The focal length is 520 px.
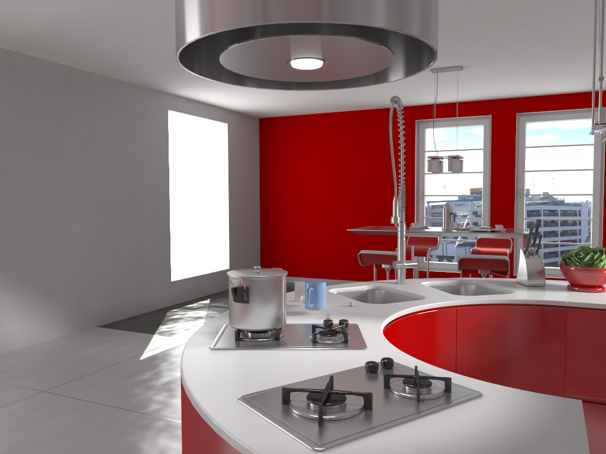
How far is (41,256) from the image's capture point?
15.8 ft

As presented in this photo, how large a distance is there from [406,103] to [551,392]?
546 cm

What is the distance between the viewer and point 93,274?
538 centimetres

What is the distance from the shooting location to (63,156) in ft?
16.4

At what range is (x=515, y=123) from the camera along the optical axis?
266 inches

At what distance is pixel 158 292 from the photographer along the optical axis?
628 cm

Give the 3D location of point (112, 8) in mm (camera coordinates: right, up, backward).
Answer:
(-1283, 1475, -3539)

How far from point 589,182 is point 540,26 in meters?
3.29

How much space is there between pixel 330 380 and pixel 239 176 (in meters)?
6.88

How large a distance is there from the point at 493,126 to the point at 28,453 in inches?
245

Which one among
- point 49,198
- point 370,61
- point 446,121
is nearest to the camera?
point 370,61

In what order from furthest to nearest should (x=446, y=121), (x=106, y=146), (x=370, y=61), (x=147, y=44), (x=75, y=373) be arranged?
(x=446, y=121) → (x=106, y=146) → (x=147, y=44) → (x=75, y=373) → (x=370, y=61)

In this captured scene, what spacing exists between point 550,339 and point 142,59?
4.15 meters

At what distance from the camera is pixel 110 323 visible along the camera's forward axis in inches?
220

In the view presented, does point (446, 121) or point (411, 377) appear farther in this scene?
point (446, 121)

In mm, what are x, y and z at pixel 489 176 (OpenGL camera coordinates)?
(2490, 677, -7021)

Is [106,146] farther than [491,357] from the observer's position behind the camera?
Yes

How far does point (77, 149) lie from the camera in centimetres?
517

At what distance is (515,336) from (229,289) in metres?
1.33

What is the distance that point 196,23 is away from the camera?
1109 mm

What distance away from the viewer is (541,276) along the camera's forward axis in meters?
2.55

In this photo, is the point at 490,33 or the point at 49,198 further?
the point at 49,198

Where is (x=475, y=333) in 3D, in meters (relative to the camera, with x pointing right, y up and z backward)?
(0.74, -0.45, -2.24)
